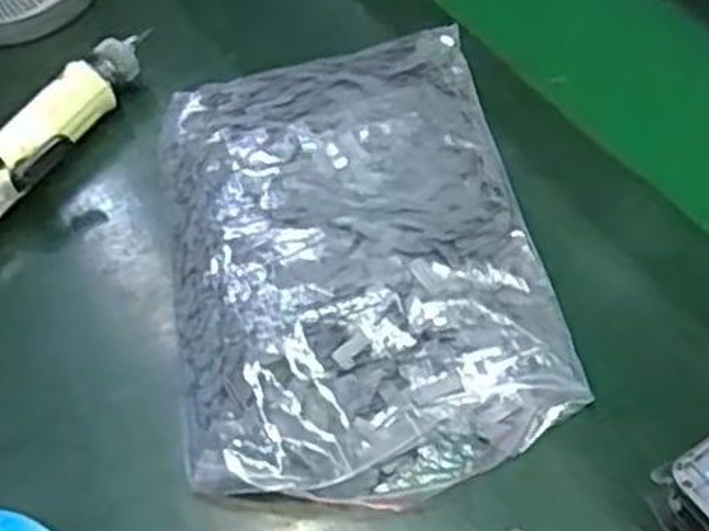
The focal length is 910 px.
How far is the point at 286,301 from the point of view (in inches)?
17.10

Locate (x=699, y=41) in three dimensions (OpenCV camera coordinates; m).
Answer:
(0.220, -0.142, 0.581)

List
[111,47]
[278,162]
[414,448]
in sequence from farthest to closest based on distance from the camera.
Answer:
[111,47]
[278,162]
[414,448]

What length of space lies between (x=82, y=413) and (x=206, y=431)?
0.235ft

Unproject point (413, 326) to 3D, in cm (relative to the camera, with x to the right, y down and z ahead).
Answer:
(2.8, 2.9, 43.0)

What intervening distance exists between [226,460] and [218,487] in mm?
12

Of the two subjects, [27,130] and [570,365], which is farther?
[27,130]

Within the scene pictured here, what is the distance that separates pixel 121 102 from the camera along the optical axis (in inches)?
22.72

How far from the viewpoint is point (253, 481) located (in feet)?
1.28

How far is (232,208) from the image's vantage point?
48.2cm

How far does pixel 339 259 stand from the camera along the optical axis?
0.45m

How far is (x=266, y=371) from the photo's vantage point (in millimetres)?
416

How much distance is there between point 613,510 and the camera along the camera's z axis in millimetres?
390

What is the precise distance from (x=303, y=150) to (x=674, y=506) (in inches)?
10.47

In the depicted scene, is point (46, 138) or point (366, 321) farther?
point (46, 138)

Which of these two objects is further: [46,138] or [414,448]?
[46,138]

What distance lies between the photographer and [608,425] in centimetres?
40.9

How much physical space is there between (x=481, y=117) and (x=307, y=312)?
169 mm

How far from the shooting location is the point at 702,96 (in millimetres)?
563

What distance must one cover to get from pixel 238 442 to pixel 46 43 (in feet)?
1.22

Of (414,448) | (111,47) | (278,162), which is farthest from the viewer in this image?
(111,47)

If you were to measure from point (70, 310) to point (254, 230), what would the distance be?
11.1 cm

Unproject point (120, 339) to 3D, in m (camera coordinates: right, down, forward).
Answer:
(-0.121, 0.038, 0.472)
